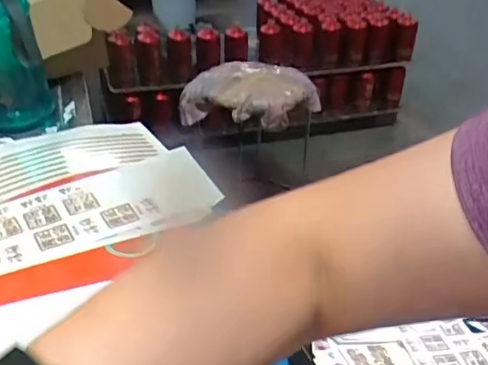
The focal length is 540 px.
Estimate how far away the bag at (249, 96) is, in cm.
153.3
